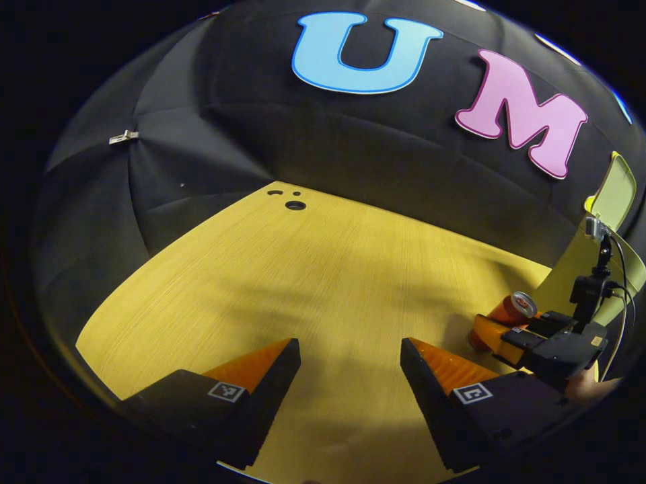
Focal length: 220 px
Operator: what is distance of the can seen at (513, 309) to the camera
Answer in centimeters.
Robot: 19 centimeters
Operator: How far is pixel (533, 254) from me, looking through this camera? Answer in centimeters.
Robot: 47 centimeters
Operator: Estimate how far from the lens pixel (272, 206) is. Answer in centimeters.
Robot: 55 centimeters
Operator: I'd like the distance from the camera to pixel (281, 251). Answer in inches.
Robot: 16 inches
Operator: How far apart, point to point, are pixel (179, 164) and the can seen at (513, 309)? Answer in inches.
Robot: 33 inches
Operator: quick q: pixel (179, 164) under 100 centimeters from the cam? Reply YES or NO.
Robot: YES
